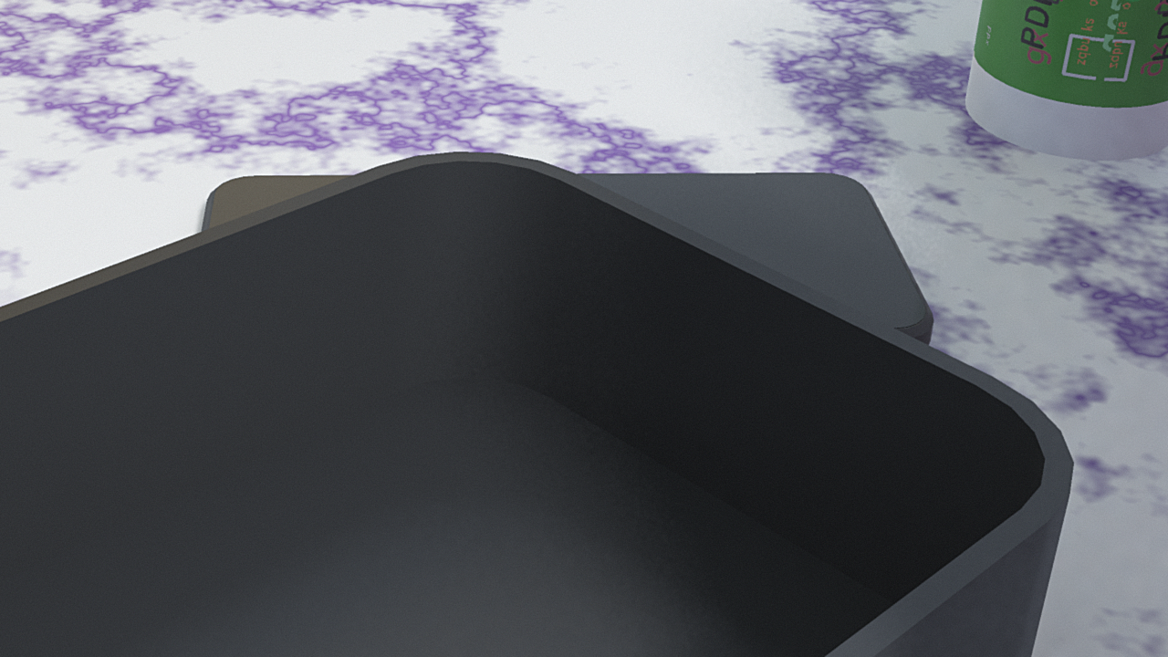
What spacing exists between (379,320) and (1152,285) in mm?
182

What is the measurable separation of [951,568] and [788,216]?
18.3 centimetres

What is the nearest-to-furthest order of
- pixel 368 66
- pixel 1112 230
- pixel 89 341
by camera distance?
pixel 89 341
pixel 1112 230
pixel 368 66

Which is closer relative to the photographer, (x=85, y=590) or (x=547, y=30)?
(x=85, y=590)

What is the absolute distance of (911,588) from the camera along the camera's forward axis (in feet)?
0.953

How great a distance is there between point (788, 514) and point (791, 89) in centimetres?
20.5

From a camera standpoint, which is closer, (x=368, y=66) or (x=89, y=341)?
(x=89, y=341)

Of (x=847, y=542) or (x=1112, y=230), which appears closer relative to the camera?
(x=847, y=542)

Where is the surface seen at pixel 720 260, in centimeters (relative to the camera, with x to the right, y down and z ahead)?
(2.3, -1.2, 29.6)

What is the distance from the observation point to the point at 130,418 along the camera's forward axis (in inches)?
11.64

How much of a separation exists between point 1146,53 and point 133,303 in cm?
27.2

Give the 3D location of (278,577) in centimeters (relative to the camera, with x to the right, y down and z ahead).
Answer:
(-5.1, 4.2, 29.4)

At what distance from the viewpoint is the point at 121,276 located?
11.10 inches

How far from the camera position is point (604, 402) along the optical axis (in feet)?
1.088

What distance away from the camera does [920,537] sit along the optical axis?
0.285 m

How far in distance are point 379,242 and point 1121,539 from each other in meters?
0.146

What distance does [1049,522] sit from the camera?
0.782 feet

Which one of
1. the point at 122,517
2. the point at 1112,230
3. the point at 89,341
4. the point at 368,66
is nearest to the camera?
the point at 89,341

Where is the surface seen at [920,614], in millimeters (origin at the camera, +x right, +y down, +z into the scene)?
(42, 36, 220)

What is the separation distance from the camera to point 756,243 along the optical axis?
0.390 meters

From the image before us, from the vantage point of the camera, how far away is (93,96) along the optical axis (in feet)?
1.509

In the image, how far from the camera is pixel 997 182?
440 mm

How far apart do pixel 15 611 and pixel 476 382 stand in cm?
10.1
